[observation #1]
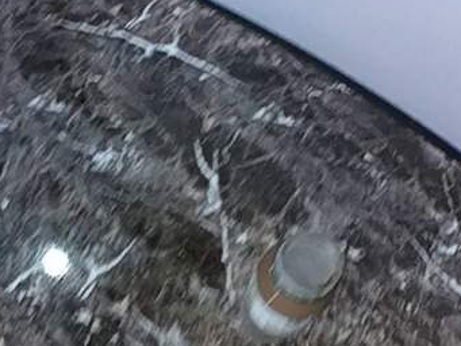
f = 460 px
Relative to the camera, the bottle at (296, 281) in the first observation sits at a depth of 9.8 inches.
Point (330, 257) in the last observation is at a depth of 9.9 inches.
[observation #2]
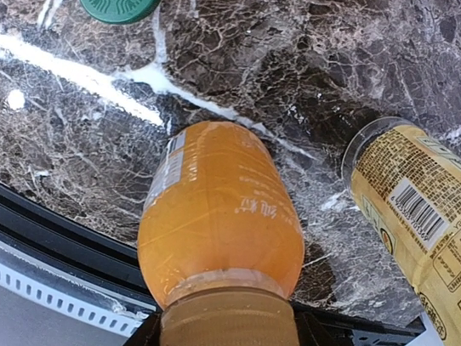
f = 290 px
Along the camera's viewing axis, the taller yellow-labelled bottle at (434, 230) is 3.6 inches out.
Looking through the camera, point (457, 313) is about 2.8 inches away.
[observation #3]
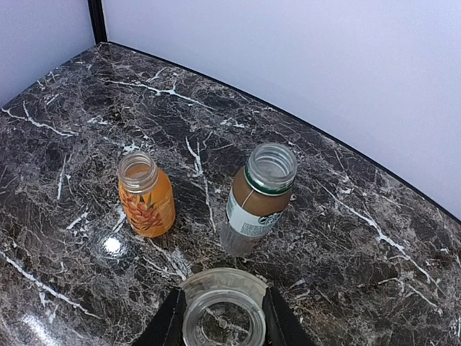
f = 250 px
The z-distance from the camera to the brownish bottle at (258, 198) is 7.3 inches.
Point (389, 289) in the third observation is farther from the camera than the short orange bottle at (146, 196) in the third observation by 1.9 inches.
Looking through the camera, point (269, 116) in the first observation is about 19.4 inches away.
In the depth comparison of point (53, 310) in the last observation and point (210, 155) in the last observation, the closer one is point (53, 310) in the last observation.
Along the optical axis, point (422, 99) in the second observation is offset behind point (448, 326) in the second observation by 3.1 inches.
